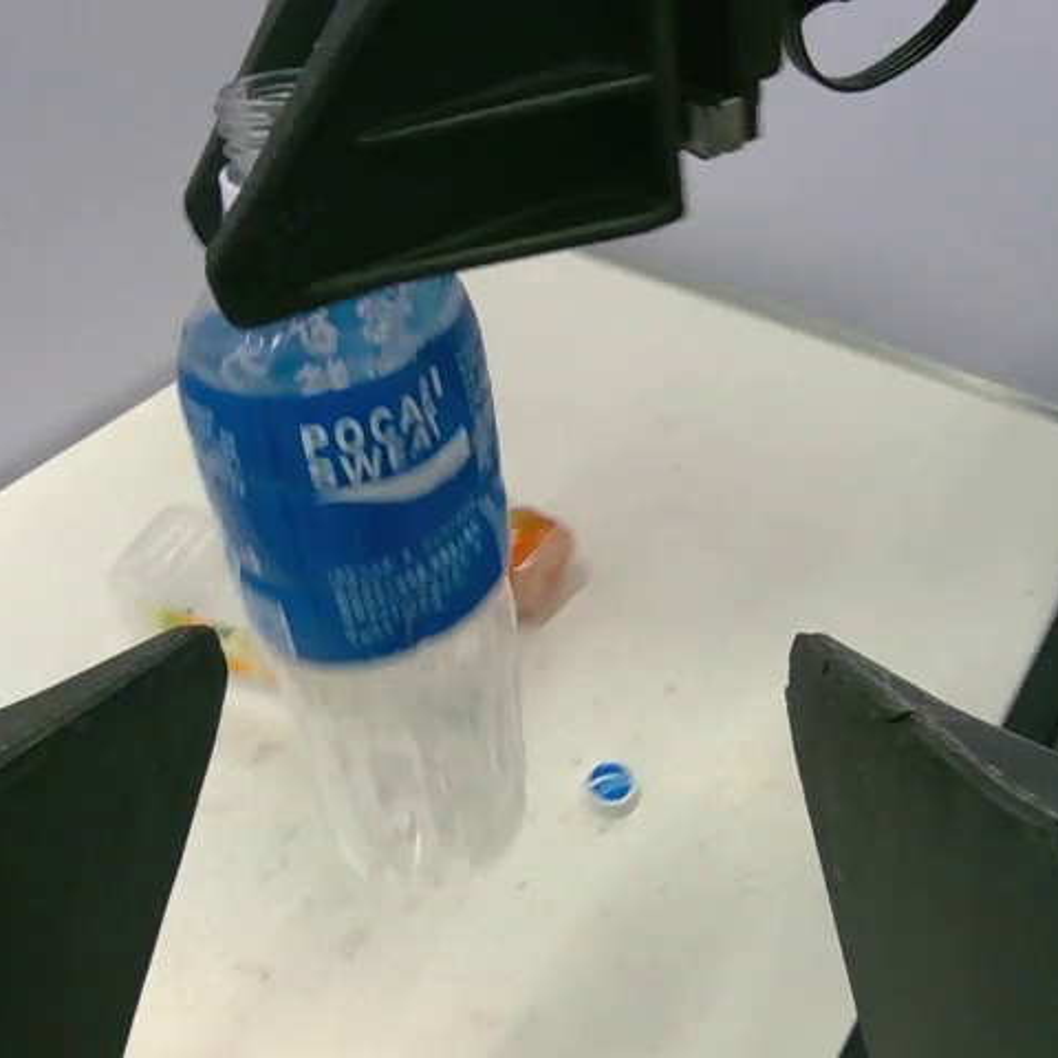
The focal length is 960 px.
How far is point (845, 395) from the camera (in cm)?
80.2
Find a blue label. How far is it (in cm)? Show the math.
Pixel: (349, 472)
Edges: (225, 529), (496, 462)
Size in the image = sqrt((496 - 225)^2 + (529 - 462)^2) = 279 px
Real size ≈ 5.5 cm
Depth = focal length * real size / size in the image = 960 * 5.5 / 279 = 18.9 cm
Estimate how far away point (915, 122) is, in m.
0.771
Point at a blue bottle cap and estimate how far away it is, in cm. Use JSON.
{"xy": [607, 781], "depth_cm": 54.1}
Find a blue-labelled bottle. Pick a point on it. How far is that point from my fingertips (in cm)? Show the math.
Where the fingertips would meet: at (501, 649), depth ≈ 14.9 cm
Blue-labelled bottle: at (336, 397), depth ≈ 16.6 cm
Ahead = object depth - fingertip depth = 16.6 - 14.9 = 1.7 cm
Right of the fingertips ≈ -2.9 cm
Down from the fingertips ≈ -4.2 cm
Distance = sqrt(ahead^2 + right^2 + down^2) = sqrt(1.7^2 + (-2.9)^2 + (-4.2)^2) = 5.4 cm
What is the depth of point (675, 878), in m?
0.515
